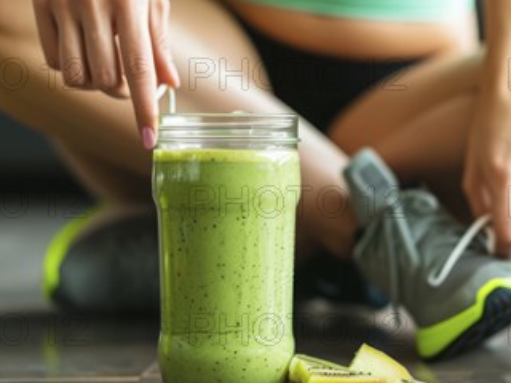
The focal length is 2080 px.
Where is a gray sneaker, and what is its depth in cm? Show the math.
Position in the image: (433, 264)
Opposite edges: (345, 169), (499, 331)
Size in pixels = sqrt((499 - 345)^2 + (331 - 169)^2) = 224 px
Real size: about 13.2 cm
Depth = focal length * real size / size in pixels = 2080 * 13.2 / 224 = 122.6 cm
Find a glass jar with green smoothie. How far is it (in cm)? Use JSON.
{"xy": [225, 254], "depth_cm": 106.6}
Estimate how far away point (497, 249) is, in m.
1.231
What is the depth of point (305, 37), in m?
1.403
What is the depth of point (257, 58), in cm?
140.7
